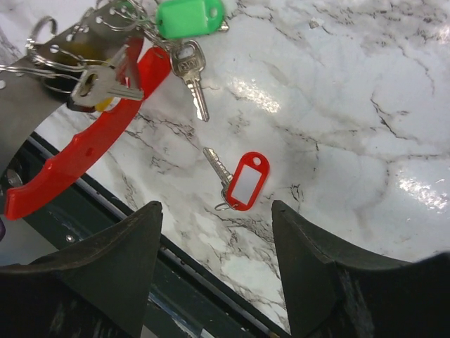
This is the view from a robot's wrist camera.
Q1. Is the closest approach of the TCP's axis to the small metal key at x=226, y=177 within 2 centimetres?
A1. No

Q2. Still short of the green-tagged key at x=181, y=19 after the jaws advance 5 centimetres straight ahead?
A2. Yes

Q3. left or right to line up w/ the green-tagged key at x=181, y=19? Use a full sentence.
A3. The side of the gripper that the green-tagged key at x=181, y=19 is on is the left.

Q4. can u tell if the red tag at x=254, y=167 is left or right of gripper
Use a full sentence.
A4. To bring the tool in line with the red tag at x=254, y=167, nudge it right.

